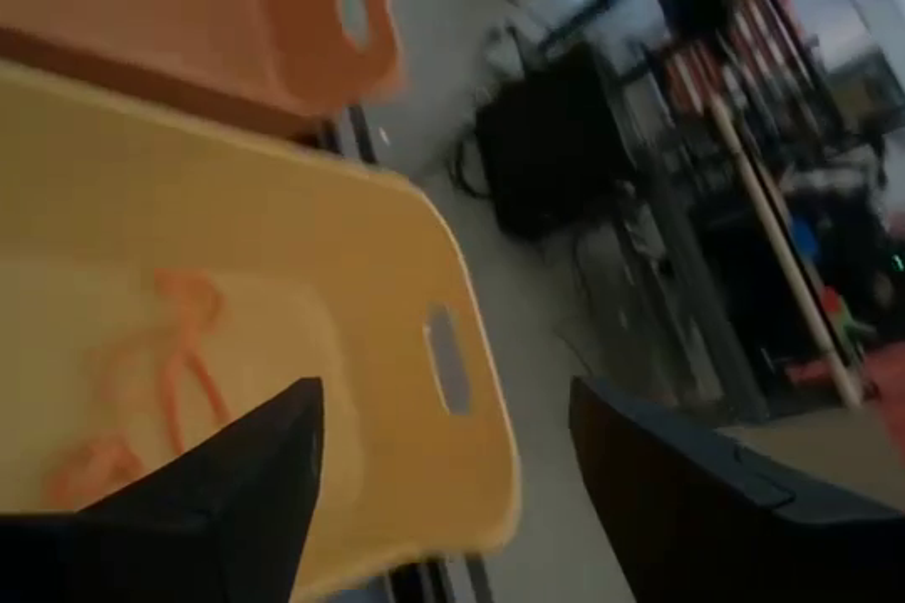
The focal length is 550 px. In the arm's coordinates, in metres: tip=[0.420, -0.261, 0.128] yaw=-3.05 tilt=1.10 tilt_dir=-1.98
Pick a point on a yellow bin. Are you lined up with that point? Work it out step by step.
Yellow bin: at (413, 252)
Spot straight below the gripper: (175, 493)
Gap right in the picture ~ 0.060 m
Gap up in the picture ~ 0.104 m
Picture right, in the arm's axes = (cos(yaw), sin(yaw)) = (cos(-3.05), sin(-3.05)) = (-0.996, -0.091)
Picture up, in the arm's axes = (-sin(yaw), cos(yaw)) = (0.091, -0.996)
Move = gap right * picture right + gap up * picture up = 0.060 * (-0.996, -0.091) + 0.104 * (0.091, -0.996) = (-0.050, -0.109) m
New position = tip + move = (0.420, -0.261) + (-0.050, -0.109) = (0.370, -0.370) m
Length of the move = sqrt((-0.050)**2 + (-0.109)**2) = 0.120 m
Lined up (within 0.02 m)? 0.120 >= 0.02, so no
